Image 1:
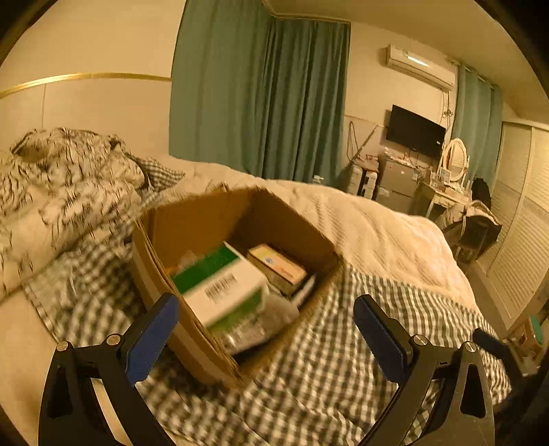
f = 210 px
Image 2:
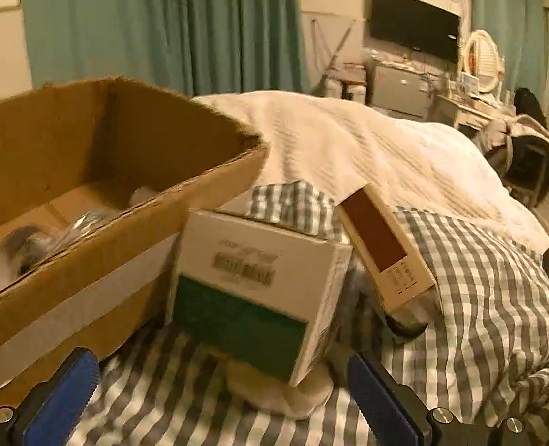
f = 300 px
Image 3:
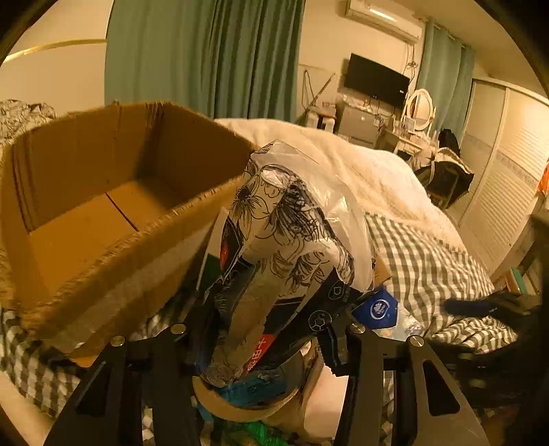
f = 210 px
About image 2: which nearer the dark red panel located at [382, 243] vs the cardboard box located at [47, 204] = dark red panel
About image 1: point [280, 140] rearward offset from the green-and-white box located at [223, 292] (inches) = 84.7
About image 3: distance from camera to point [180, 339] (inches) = 2.8
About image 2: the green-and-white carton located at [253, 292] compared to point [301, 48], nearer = green-and-white carton located at [253, 292]
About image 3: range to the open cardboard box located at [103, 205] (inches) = 9.9
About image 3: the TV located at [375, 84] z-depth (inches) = 62.3
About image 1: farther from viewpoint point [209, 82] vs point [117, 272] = point [209, 82]
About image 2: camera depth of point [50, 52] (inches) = 32.4
